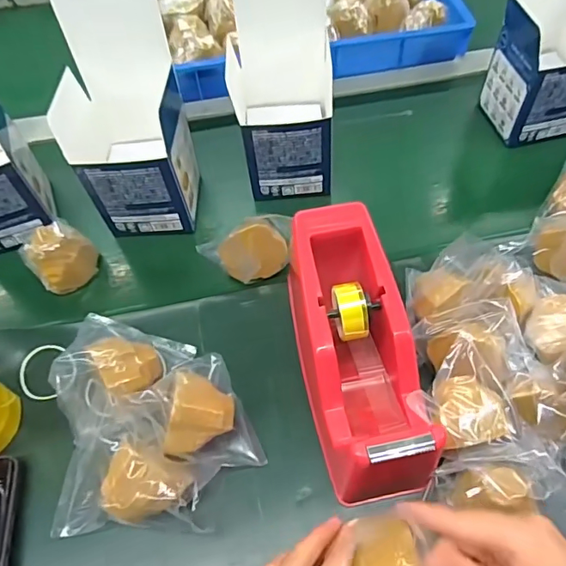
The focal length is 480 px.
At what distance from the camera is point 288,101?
0.477m

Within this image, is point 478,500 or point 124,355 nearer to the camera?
point 478,500

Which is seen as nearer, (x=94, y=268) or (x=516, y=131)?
(x=94, y=268)

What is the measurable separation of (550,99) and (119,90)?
0.406 meters

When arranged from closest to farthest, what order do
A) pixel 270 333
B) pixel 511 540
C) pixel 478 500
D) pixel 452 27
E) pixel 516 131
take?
pixel 511 540
pixel 478 500
pixel 270 333
pixel 516 131
pixel 452 27

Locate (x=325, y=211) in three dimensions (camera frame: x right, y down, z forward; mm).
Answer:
(33, -51, 363)

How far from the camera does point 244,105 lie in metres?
0.499

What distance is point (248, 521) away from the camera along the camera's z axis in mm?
329

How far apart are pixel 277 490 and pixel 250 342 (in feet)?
0.421

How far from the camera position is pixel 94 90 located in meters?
0.446

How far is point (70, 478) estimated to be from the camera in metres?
0.329

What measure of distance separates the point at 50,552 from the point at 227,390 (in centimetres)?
16.4

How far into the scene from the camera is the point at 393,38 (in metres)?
0.566

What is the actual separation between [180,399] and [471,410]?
20.0 cm

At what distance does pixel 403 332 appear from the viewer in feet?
1.073

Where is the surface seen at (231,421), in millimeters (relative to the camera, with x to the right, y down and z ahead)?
(-37, 102, 345)

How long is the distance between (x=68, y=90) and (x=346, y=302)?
29.3 cm

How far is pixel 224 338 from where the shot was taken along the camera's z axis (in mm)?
416

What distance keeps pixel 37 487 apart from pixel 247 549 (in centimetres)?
16.4

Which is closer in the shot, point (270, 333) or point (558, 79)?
point (270, 333)

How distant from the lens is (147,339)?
1.314 ft

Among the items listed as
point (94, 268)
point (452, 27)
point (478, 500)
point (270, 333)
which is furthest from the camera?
point (452, 27)

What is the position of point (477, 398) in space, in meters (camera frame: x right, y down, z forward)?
(0.134, 0.080, 0.314)
